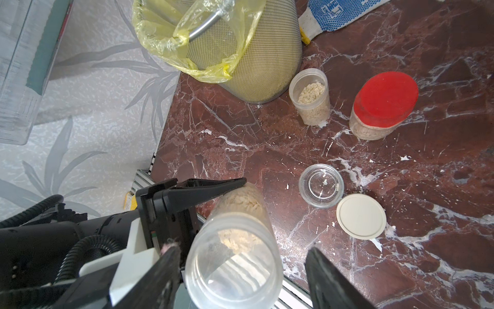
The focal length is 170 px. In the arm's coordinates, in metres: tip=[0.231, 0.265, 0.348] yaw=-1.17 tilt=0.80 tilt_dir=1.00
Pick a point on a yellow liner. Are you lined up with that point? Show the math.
Yellow liner: at (241, 53)
Spot straight below the gripper: (251, 248)
Error right in the picture ≈ -0.071 m
Error up in the picture ≈ 0.222 m
Picture right, in the arm's axes = (cos(yaw), sin(yaw)) = (cos(-1.17), sin(-1.17)) = (0.390, -0.921)
Picture up, in the arm's axes = (-sin(yaw), cos(yaw)) = (0.921, 0.390)
Move = error right × picture right + error up × picture up = -0.071 × (0.390, -0.921) + 0.222 × (0.921, 0.390) = (0.177, 0.152) m
New position = tip + move = (0.231, 0.265) + (0.177, 0.152) = (0.408, 0.417) m
Distance to move = √(0.177² + 0.152²) = 0.233 m
Lined up (within 0.02 m)? 0.233 ≥ 0.02, so no
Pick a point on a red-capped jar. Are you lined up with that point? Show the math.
Red-capped jar: at (384, 99)
Spot straight below the gripper: (251, 248)
Error right in the picture ≈ 0.109 m
Error up in the picture ≈ 0.147 m
Picture right, in the arm's axes = (cos(yaw), sin(yaw)) = (cos(-1.17), sin(-1.17)) = (0.390, -0.921)
Picture up, in the arm's axes = (-sin(yaw), cos(yaw)) = (0.921, 0.390)
Move = error right × picture right + error up × picture up = 0.109 × (0.390, -0.921) + 0.147 × (0.921, 0.390) = (0.178, -0.043) m
New position = tip + move = (0.231, 0.265) + (0.178, -0.043) = (0.409, 0.222) m
Distance to move = √(0.178² + (-0.043)²) = 0.183 m
Lined up (within 0.02 m)? 0.183 ≥ 0.02, so no
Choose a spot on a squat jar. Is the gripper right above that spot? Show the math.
Squat jar: at (320, 186)
Spot straight below the gripper: (251, 248)
Error right in the picture ≈ 0.006 m
Error up in the picture ≈ 0.038 m
Picture right, in the arm's axes = (cos(yaw), sin(yaw)) = (cos(-1.17), sin(-1.17)) = (0.390, -0.921)
Picture up, in the arm's axes = (-sin(yaw), cos(yaw)) = (0.921, 0.390)
Move = error right × picture right + error up × picture up = 0.006 × (0.390, -0.921) + 0.038 × (0.921, 0.390) = (0.037, 0.009) m
New position = tip + move = (0.231, 0.265) + (0.037, 0.009) = (0.268, 0.274) m
Distance to move = √(0.037² + 0.009²) = 0.038 m
Lined up (within 0.02 m)? 0.038 ≥ 0.02, so no
